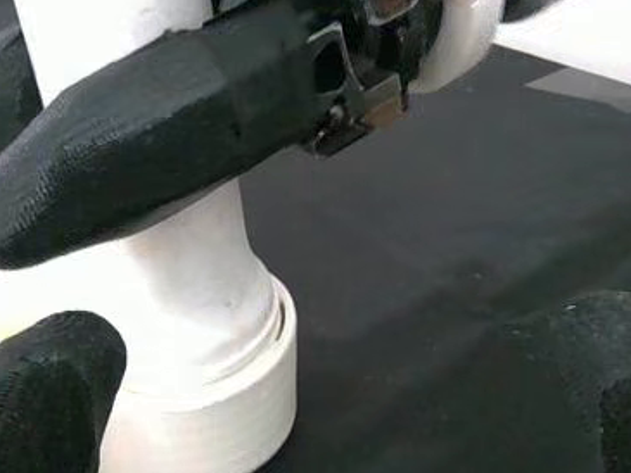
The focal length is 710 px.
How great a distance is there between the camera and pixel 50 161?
10.5 cm

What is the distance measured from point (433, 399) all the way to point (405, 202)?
13.4 cm

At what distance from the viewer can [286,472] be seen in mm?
220

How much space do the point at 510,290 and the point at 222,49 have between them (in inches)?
8.37

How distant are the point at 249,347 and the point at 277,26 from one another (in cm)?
10.9

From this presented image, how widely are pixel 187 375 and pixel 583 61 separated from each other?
404 mm

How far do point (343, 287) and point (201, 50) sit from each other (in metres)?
0.194

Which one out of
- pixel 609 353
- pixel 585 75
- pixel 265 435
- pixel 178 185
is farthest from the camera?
pixel 585 75

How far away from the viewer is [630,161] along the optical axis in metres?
0.392

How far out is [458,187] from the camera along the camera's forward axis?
0.373m

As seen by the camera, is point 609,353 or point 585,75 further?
point 585,75

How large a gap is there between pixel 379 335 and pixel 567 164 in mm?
178

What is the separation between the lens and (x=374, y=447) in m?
0.229

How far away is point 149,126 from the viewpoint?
0.352 ft

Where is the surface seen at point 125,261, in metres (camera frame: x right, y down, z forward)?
(-0.048, 0.006, 0.177)

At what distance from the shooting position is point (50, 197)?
105mm

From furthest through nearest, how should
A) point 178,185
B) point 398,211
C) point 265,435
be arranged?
point 398,211, point 265,435, point 178,185

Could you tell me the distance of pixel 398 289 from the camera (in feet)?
0.988

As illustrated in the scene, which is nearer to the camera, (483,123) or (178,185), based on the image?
(178,185)

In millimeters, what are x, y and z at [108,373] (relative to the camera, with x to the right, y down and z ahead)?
(-28, 18, 94)

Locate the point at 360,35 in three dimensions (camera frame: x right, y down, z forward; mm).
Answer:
(8, -36, 130)

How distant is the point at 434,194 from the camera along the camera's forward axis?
0.368 metres

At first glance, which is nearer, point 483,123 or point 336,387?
point 336,387
